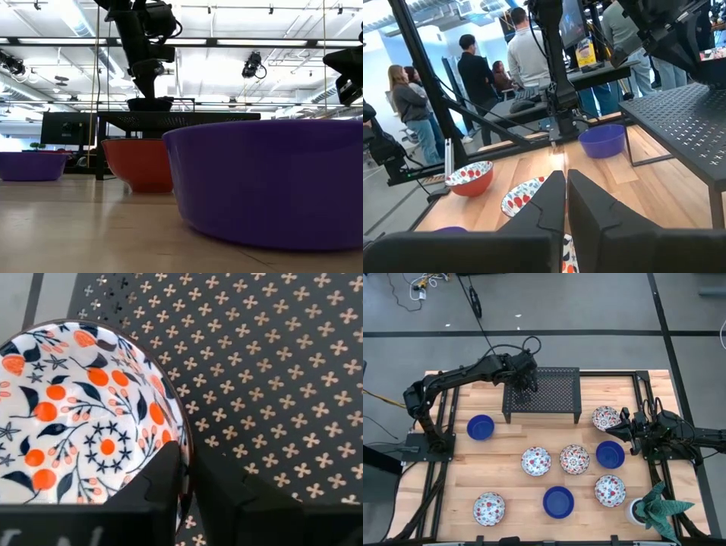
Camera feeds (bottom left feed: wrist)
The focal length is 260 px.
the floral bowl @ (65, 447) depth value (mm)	154
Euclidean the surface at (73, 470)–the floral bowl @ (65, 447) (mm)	15
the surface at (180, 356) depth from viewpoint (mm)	155
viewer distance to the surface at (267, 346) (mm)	143
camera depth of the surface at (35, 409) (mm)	147
